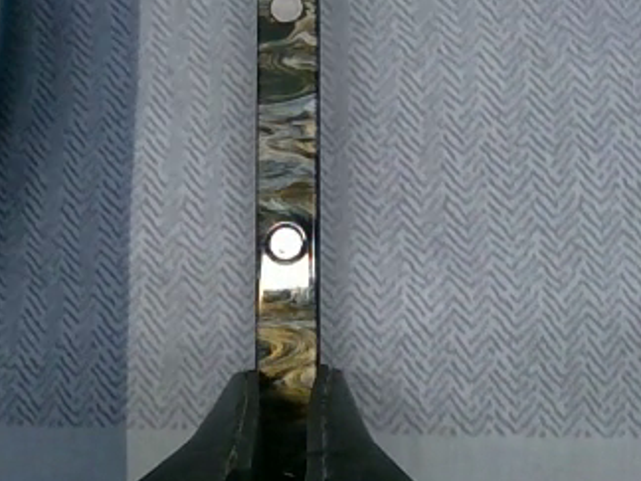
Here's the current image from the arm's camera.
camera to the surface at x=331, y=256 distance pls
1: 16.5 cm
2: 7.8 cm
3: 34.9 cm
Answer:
1
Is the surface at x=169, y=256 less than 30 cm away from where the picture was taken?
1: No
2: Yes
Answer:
2
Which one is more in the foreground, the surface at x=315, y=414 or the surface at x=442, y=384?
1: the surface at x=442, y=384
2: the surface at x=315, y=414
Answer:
2
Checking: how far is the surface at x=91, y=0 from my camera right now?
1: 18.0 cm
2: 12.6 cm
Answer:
1
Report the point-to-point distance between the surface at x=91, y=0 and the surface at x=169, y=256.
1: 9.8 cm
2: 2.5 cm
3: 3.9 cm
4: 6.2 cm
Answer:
4
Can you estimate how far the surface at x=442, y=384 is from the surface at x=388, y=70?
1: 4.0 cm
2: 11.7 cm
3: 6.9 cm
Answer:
3
